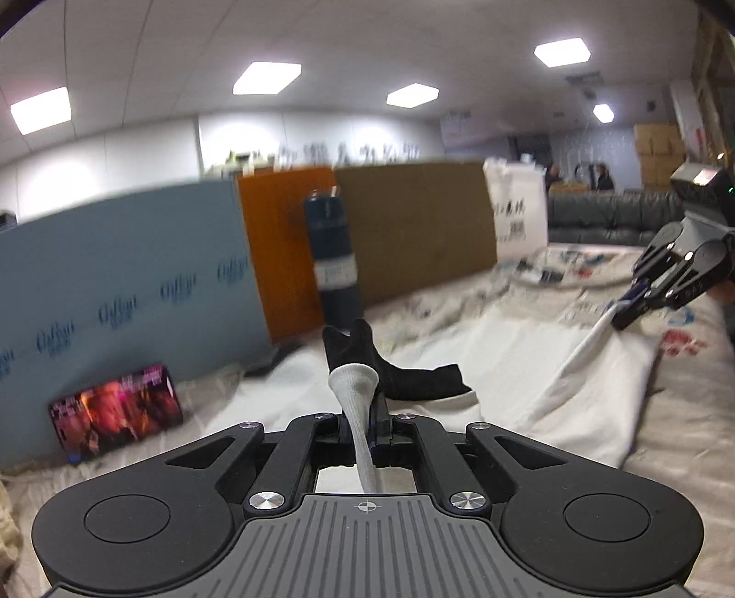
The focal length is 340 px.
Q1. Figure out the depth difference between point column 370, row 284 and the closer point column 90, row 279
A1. 38.6 cm

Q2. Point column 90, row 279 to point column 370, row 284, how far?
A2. 50.0 cm

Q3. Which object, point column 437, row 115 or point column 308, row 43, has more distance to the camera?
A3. Point column 437, row 115

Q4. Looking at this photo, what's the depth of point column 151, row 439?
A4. 29.5 cm

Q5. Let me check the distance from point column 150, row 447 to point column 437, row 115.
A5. 598.7 cm

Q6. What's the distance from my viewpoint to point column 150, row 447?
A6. 27.8 cm

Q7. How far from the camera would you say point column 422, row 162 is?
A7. 68.9 cm

